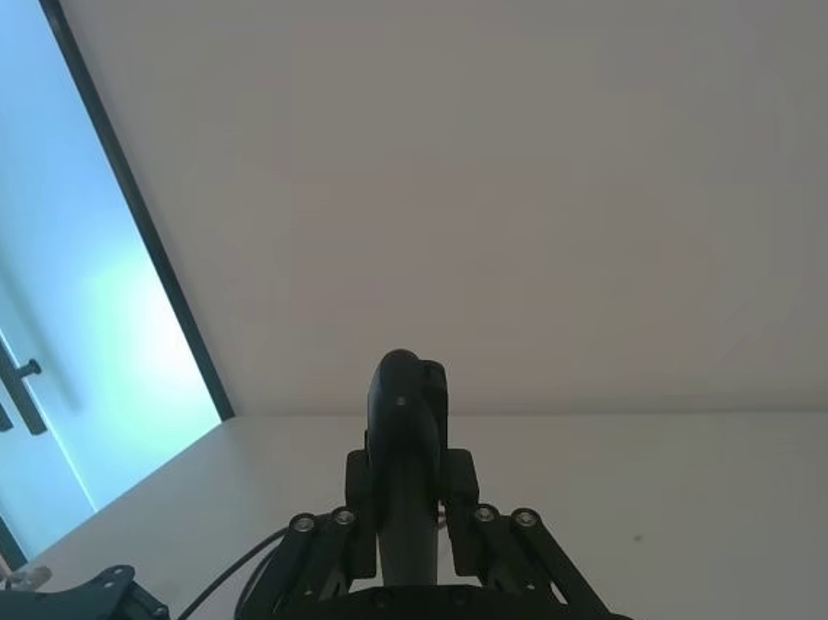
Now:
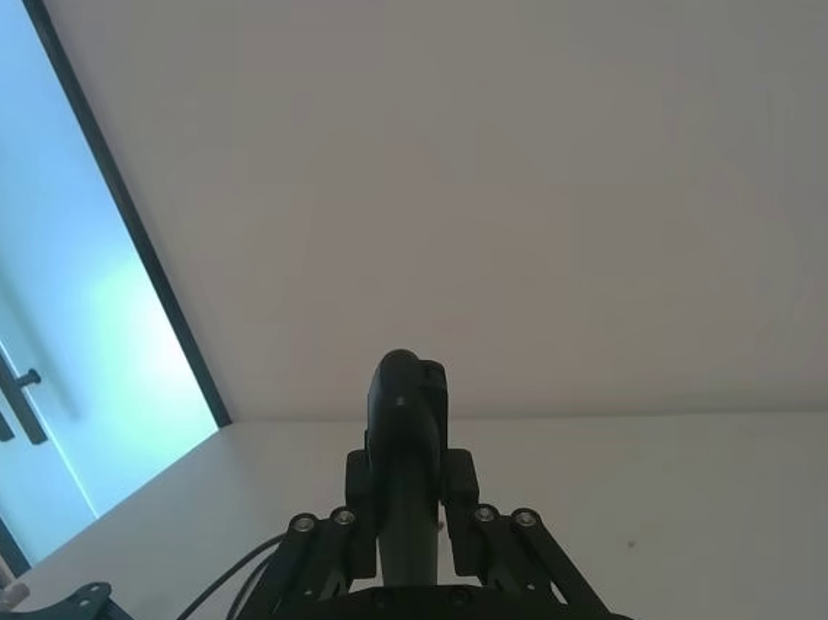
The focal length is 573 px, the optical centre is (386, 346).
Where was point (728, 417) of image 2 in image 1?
[726, 420]
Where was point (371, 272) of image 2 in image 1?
[378, 271]
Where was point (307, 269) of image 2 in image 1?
[315, 267]
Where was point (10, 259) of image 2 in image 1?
[14, 250]
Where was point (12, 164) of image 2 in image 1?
[19, 156]
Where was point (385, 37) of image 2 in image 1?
[400, 41]
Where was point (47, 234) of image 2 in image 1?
[52, 226]
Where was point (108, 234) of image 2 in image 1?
[114, 227]
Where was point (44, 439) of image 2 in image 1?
[43, 429]
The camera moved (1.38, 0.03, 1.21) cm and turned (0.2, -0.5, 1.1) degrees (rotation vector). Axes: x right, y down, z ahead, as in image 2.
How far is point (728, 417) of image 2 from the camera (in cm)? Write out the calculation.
Match in image 1: (726, 420)
Lens distortion: small
With the camera's turn undone = (726, 420) rotated by (-0.2, 0.5, -1.1) degrees = (734, 416)
Disparity in x = 734 - 728 = 6 px, too small to triangulate
Depth by eye ≈ 52.8 cm
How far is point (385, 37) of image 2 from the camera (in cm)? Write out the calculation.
Match in image 1: (400, 41)
Lens distortion: small
With the camera's turn undone = (400, 41) rotated by (-0.2, 0.5, -1.1) degrees = (399, 43)
Disparity in x = 399 - 385 = 14 px
Pixels from centre = 399 - 386 = 13 px
Depth = (focal length × move right - pixels from centre × move ahead) / disparity = (573 × 1.38 - 13 × 1.21) / 14 = (790.74 - 15.73) / 14 = 775.01 / 14 = 55.4 cm
